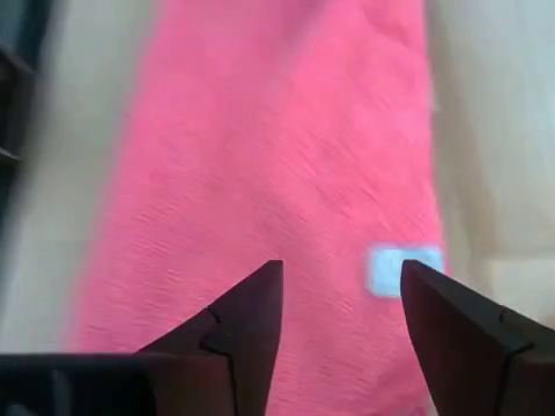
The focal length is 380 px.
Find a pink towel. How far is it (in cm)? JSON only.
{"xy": [273, 169], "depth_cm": 17.3}
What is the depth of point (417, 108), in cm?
19.4
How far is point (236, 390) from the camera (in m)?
0.07
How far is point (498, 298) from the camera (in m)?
0.16
